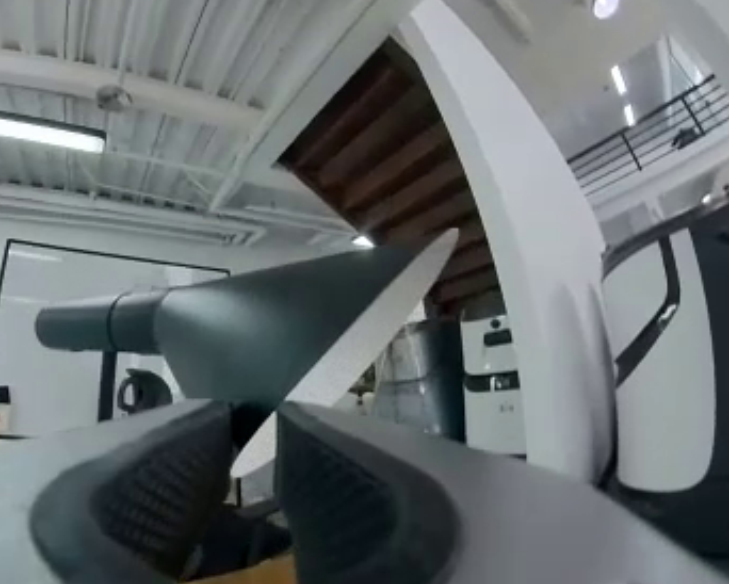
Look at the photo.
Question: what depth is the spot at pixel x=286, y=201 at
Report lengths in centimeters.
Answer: around 311.0 cm

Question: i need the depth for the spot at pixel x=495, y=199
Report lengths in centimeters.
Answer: around 111.3 cm

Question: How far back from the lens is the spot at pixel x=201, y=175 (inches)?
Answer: around 98.2 in

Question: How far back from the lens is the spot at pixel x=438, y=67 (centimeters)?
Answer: around 123.8 cm

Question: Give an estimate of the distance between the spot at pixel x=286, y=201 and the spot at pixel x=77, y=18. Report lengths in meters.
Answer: around 2.404 m

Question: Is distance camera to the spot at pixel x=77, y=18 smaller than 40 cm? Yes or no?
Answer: no

